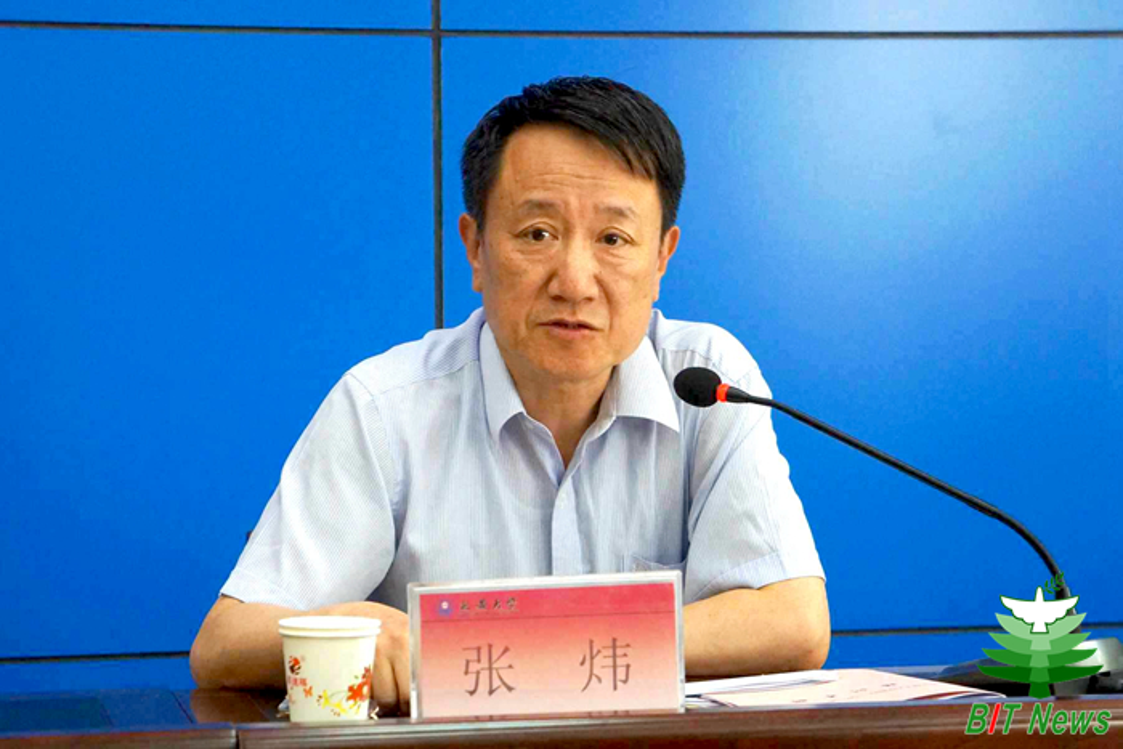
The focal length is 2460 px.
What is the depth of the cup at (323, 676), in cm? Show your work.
Endpoints: (329, 615), (329, 722)
Real size ≈ 7.8 cm
Size in the image = 722 - 615 = 107 px
Depth = focal length · real size / size in the image = 2460 · 7.8 / 107 = 179.3 cm
